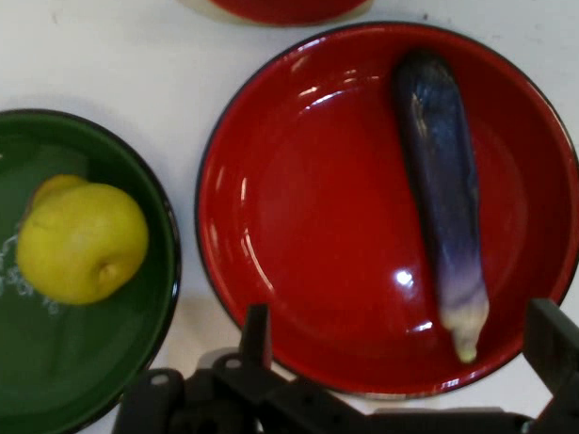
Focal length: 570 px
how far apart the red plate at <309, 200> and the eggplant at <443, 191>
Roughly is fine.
about 4 inches
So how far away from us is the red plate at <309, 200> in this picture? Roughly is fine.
about 16 inches
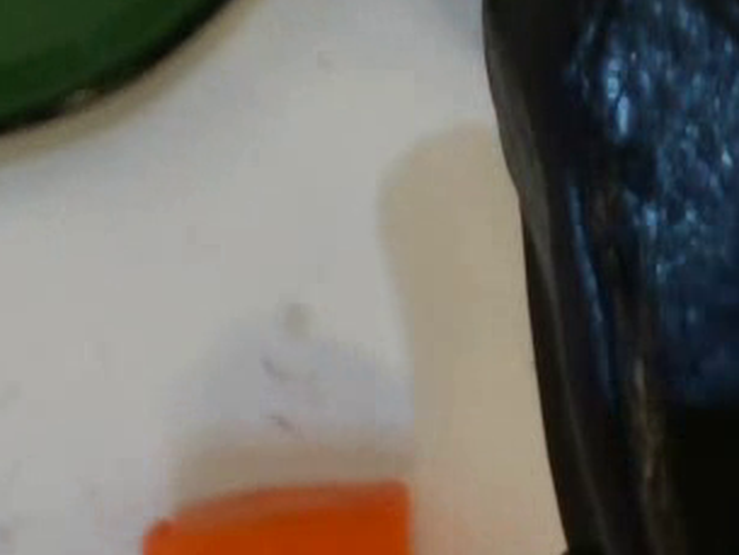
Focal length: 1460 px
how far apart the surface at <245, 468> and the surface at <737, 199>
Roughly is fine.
about 9 inches
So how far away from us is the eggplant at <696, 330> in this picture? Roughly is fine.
about 6 inches
